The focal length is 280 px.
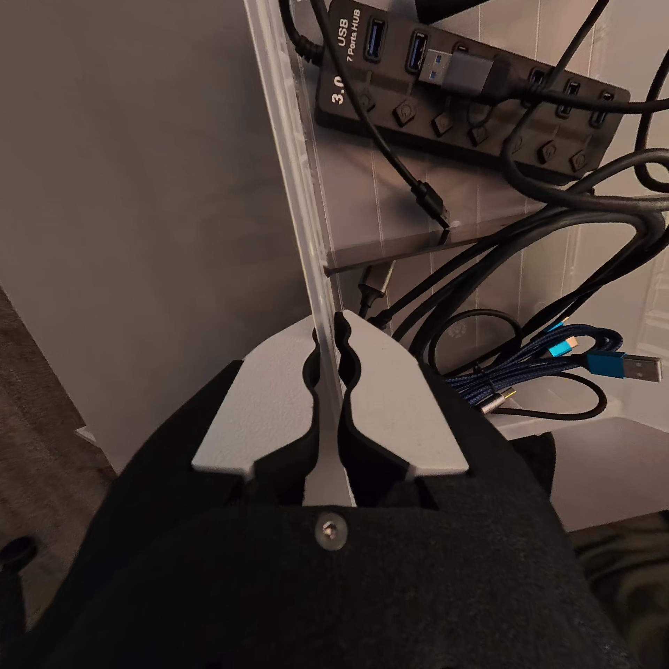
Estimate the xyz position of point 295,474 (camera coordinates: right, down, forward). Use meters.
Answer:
(-0.010, 0.036, 0.072)

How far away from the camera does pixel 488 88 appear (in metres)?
0.132

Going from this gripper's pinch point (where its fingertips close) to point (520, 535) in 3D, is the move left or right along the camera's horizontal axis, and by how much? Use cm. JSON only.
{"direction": "right", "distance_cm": 3.6}

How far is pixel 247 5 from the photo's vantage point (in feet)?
0.255

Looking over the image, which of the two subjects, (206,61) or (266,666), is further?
(206,61)

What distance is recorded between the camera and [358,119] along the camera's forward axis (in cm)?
14.6

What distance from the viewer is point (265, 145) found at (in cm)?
16.7

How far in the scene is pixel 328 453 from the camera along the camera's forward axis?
0.253 meters

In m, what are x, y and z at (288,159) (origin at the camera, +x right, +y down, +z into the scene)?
(-0.015, -0.056, 0.089)

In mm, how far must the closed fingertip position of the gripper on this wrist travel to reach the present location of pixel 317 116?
108

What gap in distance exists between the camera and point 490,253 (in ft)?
0.367

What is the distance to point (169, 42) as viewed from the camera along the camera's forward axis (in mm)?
147

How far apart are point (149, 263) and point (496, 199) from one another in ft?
0.765

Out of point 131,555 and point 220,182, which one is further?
point 220,182

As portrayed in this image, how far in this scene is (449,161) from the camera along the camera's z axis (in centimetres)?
17.6

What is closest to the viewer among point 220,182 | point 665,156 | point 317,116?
point 665,156

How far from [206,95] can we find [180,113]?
0.018 meters

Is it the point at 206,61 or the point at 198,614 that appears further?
the point at 206,61

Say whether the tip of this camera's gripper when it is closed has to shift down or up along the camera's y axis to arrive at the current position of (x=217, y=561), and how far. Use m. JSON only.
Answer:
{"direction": "down", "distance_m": 0.045}

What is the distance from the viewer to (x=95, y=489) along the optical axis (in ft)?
3.654

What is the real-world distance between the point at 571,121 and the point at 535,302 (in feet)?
0.381

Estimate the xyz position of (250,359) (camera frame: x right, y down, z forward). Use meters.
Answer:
(-0.029, 0.008, 0.096)

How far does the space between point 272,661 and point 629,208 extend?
0.158 metres

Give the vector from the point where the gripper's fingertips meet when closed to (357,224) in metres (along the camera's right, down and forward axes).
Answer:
(0.016, -0.065, 0.043)

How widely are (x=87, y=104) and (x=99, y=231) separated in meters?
0.066

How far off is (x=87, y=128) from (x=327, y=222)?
0.141m

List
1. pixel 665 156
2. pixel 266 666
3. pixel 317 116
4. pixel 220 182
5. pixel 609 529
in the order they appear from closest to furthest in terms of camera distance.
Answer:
pixel 266 666 < pixel 665 156 < pixel 317 116 < pixel 220 182 < pixel 609 529
